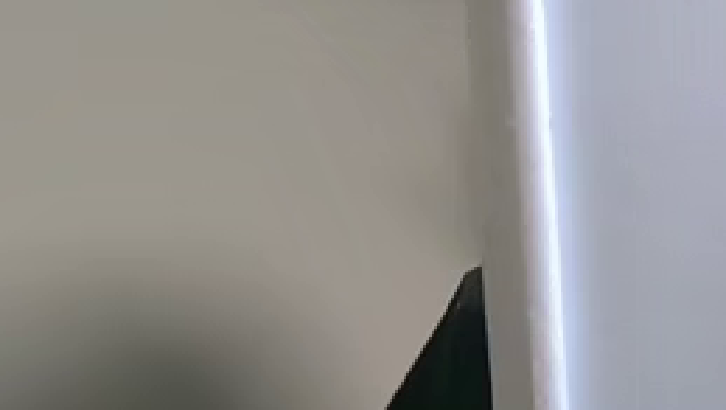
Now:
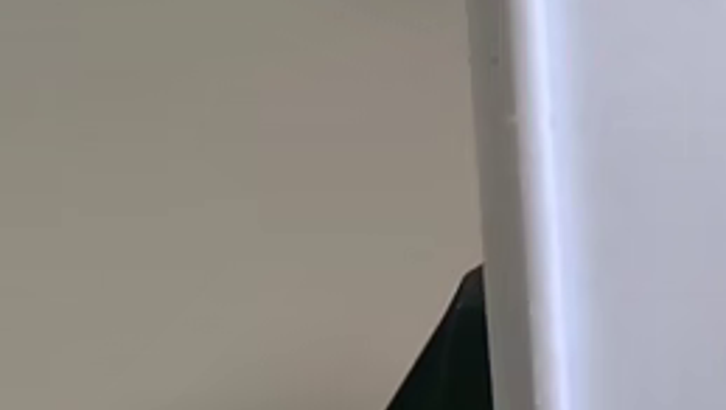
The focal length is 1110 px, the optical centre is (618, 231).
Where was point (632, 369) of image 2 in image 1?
moved
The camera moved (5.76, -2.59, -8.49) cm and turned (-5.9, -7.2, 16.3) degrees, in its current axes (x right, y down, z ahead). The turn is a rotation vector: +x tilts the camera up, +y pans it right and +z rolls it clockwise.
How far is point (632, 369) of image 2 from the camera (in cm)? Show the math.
Same point in image 1: it moved, so can't triangulate
Depth ≈ 6.3 cm
